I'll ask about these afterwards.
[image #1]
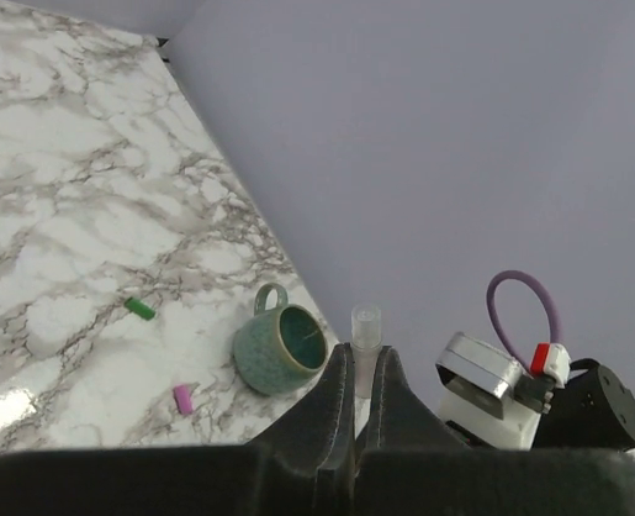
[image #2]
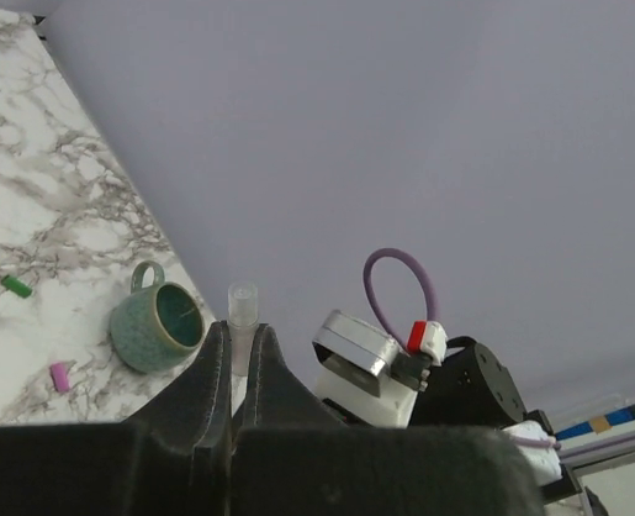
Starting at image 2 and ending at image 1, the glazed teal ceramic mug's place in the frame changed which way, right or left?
right

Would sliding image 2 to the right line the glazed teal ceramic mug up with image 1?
yes

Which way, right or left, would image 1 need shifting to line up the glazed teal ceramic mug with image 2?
left

